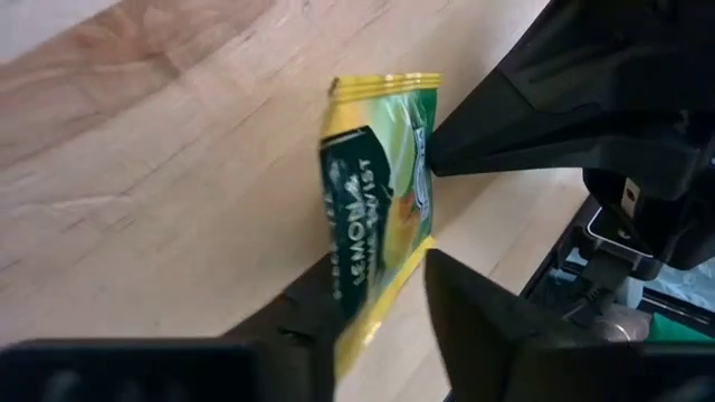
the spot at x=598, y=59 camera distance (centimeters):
10.0
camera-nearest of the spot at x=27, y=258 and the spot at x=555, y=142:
spot at x=27, y=258
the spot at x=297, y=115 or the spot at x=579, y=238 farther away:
spot at x=579, y=238
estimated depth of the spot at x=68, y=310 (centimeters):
7.4
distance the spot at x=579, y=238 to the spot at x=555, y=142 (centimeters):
17.3
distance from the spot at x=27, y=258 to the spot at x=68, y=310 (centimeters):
1.4
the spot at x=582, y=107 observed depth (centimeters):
10.3
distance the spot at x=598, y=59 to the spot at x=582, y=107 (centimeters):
1.3
